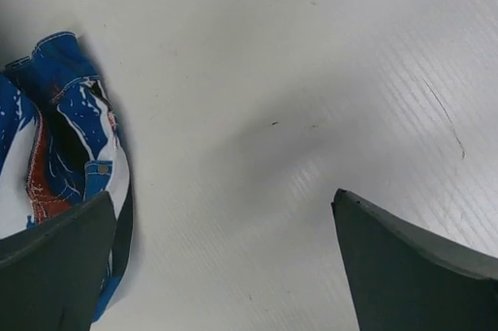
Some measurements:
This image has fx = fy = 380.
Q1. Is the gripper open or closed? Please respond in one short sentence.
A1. The gripper is open.

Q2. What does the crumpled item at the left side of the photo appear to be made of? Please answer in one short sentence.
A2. It appears to be made of fabric.

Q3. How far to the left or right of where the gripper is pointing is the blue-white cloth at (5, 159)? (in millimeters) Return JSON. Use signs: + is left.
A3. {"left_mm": 128}

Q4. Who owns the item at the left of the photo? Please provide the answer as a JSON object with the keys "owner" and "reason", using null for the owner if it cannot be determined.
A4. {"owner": null, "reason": "The owner cannot be determined from the photo."}

